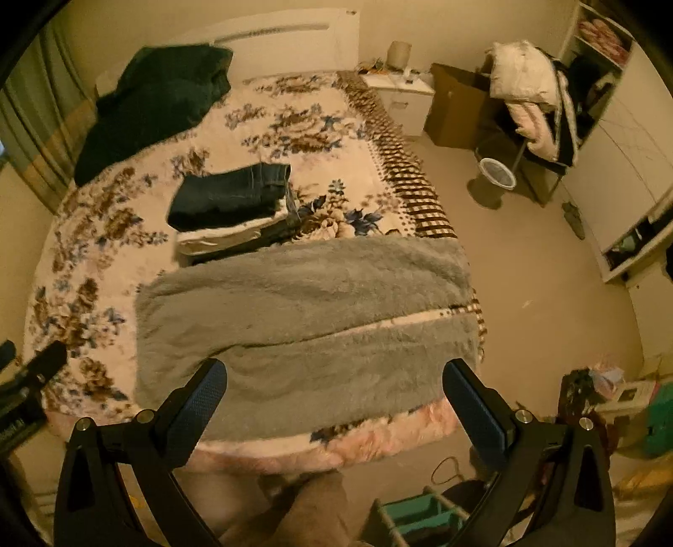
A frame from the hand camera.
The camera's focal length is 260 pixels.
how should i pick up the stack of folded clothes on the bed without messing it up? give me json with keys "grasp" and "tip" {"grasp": "support the whole stack from underneath", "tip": "keep it level and move slowly so the folds stay neat"}
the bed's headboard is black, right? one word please white
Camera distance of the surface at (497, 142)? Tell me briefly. Estimated at 151.9cm.
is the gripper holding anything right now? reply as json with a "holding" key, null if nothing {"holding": null}
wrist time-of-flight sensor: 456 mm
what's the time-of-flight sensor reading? it's reading 456 mm.
